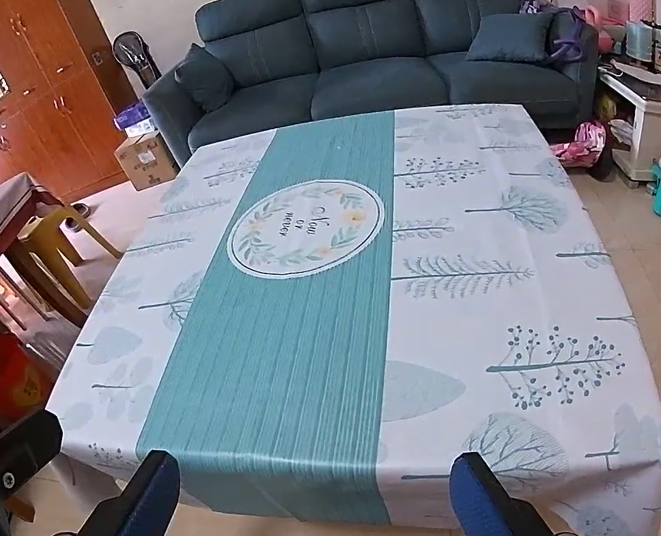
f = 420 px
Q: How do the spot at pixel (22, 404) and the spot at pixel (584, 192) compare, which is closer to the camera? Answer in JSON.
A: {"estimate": "spot at pixel (22, 404)"}
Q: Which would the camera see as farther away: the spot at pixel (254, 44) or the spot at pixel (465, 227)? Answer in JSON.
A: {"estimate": "spot at pixel (254, 44)"}
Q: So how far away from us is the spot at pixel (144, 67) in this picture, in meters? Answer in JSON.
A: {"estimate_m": 2.85}
